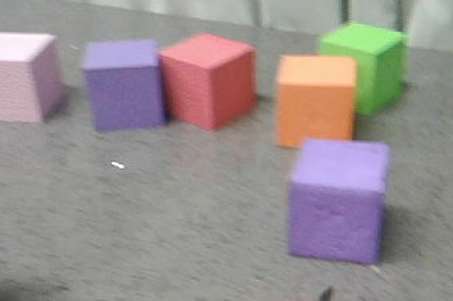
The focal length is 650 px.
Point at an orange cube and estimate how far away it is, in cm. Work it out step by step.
Location: (315, 108)
Endpoints: (276, 101), (354, 101)
Apparent size = 354 - 276 = 78 px
True size ≈ 6.2 cm
Distance from the camera = focal length * true size / apparent size = 650 * 6.2 / 78 = 51.7 cm
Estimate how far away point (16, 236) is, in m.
0.454
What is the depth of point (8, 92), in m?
0.574
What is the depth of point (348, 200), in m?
0.400
